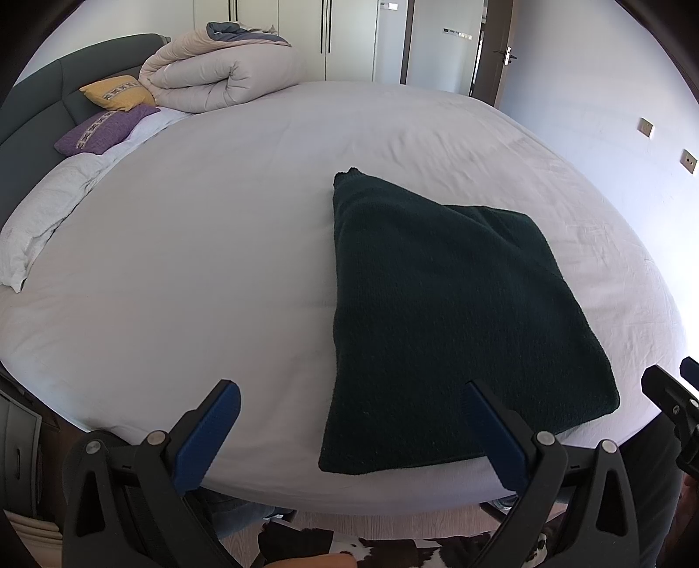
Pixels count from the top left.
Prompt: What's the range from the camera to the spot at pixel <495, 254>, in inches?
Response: Approximately 11.0in

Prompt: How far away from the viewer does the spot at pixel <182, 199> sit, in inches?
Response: Approximately 16.1in

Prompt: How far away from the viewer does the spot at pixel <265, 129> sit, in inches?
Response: Approximately 24.0in

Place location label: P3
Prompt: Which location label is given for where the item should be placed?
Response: P3

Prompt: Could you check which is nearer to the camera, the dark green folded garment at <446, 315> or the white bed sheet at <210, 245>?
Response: The dark green folded garment

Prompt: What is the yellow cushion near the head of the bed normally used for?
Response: Resting or supporting the head or back

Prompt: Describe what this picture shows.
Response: A wide-angle view of a bedroom shows a dark green cloth laid on a pale bed, with cushions and rolled bedding in the background and gripper parts in the foreground.

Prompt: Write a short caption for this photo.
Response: Dark green cloth on a bed

